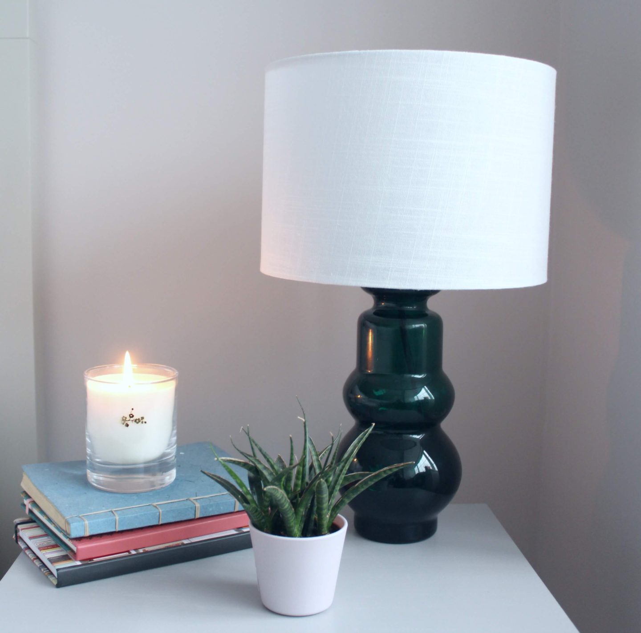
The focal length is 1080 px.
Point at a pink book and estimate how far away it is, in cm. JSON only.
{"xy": [138, 534], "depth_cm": 90.3}
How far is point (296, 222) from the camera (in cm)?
89.0
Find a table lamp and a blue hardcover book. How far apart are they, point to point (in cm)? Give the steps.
Table lamp: pixel (406, 231), depth: about 85.2 cm
Blue hardcover book: pixel (129, 507), depth: about 90.8 cm
Offset across the image: about 32.3 cm
Depth offset = 90.8 - 85.2 = 5.6 cm
Total distance = sqrt(offset across the image^2 + depth offset^2) = sqrt(32.3^2 + 5.6^2) = 32.8 cm
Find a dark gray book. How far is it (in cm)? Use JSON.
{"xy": [117, 562], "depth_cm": 89.2}
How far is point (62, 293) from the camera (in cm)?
119.1
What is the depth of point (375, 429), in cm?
97.5
